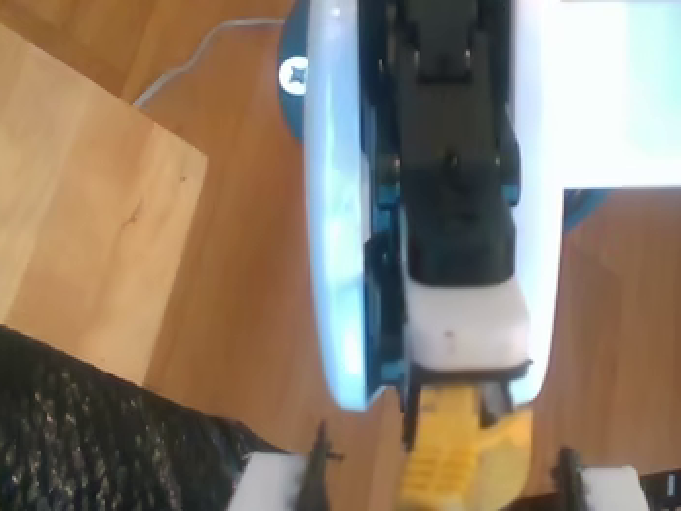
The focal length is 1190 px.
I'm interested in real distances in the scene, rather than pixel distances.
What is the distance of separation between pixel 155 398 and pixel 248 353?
3.235 feet

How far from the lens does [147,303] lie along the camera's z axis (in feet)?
2.405

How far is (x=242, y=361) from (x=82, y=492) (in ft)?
3.328

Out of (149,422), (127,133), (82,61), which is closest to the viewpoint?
(149,422)

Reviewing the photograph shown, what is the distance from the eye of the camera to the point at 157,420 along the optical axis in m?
0.597

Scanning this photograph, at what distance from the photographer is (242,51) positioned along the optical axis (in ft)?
5.600

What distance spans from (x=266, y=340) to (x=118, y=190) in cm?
88.1

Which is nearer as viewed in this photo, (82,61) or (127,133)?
(127,133)

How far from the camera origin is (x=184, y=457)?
0.601 metres

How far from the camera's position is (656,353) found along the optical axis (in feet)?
7.324

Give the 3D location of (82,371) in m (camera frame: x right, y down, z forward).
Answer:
(-0.120, 0.055, 0.577)

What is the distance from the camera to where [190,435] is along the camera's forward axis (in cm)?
60.8

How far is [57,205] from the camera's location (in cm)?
71.2

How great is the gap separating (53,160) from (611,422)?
1546 mm

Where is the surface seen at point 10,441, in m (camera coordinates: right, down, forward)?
(-0.143, 0.081, 0.542)

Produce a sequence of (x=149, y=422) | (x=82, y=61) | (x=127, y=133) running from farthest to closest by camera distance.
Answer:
1. (x=82, y=61)
2. (x=127, y=133)
3. (x=149, y=422)

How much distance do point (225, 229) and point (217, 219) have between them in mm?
17

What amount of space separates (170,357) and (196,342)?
0.044 m

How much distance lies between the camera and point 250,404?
156.4cm

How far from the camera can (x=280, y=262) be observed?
5.442 feet

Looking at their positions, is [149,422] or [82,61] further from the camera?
[82,61]

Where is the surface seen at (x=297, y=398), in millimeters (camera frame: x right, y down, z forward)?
(-57, 193, 1621)
